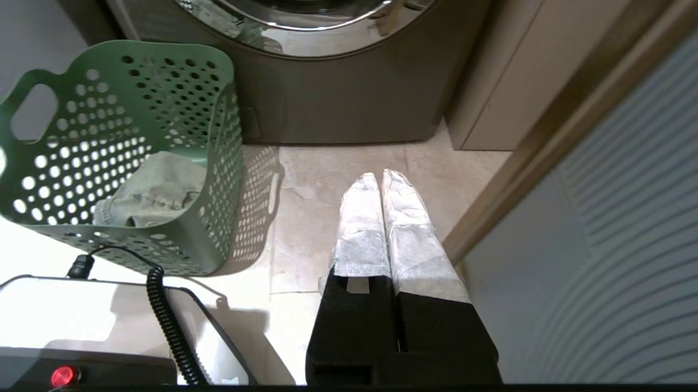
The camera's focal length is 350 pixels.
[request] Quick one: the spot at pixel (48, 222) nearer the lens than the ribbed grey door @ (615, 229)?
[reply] No.
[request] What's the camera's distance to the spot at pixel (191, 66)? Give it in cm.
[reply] About 68 cm.
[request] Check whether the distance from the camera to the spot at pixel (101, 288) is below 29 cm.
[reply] No.
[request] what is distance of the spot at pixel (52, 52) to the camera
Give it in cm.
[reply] About 67 cm.
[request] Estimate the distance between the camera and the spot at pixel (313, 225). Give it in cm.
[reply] About 81 cm.
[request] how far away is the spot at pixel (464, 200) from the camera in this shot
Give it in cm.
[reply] About 88 cm.
